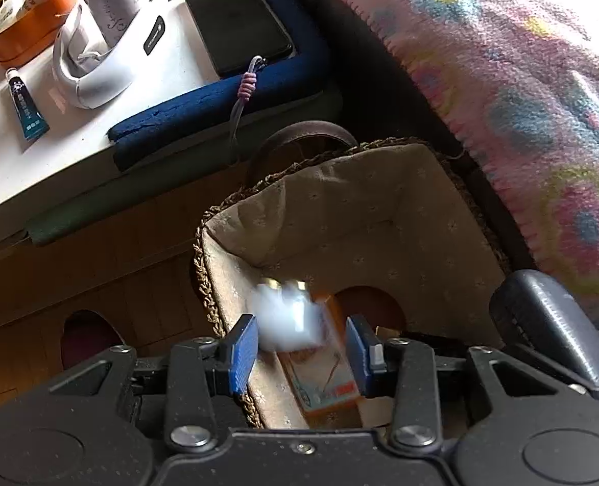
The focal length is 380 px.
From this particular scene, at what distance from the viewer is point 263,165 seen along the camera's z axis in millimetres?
244

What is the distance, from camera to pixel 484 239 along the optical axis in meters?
0.230

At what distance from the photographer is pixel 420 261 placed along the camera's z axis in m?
0.308

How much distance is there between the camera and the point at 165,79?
31.3cm

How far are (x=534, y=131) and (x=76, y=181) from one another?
14.91 inches

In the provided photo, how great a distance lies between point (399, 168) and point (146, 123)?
0.687 feet

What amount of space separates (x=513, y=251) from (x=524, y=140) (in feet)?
0.236

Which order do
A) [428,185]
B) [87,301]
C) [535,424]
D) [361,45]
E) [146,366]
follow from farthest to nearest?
[87,301]
[361,45]
[428,185]
[146,366]
[535,424]

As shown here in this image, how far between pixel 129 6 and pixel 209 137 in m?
0.159

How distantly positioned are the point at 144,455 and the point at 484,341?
26.0 cm

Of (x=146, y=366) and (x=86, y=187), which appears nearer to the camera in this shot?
(x=146, y=366)

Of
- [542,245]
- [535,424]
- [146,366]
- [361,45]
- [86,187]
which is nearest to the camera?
[535,424]

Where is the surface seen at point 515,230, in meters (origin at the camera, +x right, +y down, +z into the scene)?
(0.138, -0.008, 0.215)

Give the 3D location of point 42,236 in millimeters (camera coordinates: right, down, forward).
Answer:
(-268, -6, 331)

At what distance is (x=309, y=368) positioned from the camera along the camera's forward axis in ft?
0.875

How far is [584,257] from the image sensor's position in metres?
0.181

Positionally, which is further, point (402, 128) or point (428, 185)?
point (402, 128)

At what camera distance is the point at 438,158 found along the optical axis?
24.8cm

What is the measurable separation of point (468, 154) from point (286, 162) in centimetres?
12.5

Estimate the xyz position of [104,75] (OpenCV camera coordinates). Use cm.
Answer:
(-17.4, -14.9, 28.4)

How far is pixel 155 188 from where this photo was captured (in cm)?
34.8

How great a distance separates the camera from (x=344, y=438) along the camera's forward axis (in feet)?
0.203
